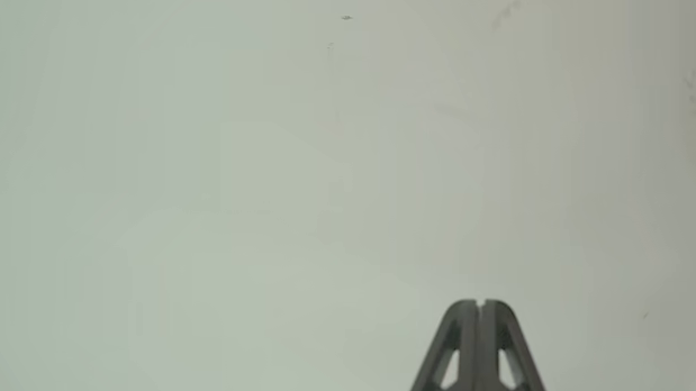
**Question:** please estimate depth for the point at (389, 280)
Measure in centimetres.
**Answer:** 69.8

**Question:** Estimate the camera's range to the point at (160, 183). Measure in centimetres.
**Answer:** 70.4

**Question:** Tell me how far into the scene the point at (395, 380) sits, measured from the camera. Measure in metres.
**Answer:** 0.739

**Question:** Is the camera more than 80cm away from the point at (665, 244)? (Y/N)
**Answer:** N

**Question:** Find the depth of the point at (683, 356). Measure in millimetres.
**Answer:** 661

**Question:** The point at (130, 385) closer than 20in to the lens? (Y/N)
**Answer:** N

